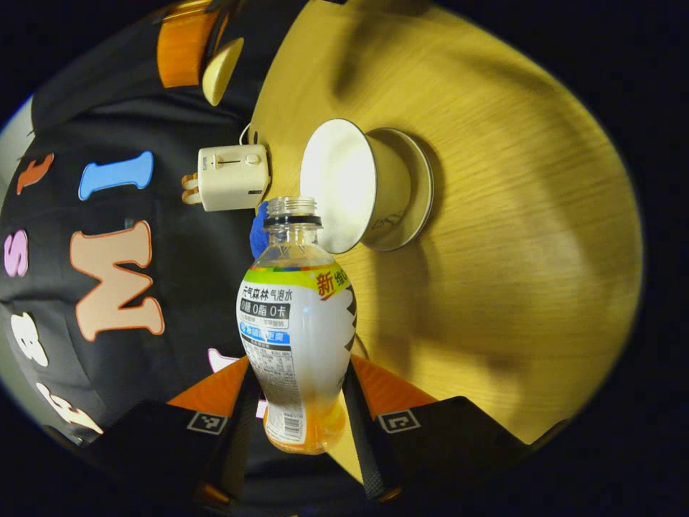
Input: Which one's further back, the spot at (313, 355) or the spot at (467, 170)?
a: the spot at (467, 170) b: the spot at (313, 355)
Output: a
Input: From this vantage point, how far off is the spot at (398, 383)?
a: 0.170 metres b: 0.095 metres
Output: b
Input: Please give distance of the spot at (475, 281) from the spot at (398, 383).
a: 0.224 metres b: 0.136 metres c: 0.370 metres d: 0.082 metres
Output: d
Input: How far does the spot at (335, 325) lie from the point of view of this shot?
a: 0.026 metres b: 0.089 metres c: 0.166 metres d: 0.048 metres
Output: b
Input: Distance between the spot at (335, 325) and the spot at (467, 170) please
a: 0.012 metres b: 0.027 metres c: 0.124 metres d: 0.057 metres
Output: c
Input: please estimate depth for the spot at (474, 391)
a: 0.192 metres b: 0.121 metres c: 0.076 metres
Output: b
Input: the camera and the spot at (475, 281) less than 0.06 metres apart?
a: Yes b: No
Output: b
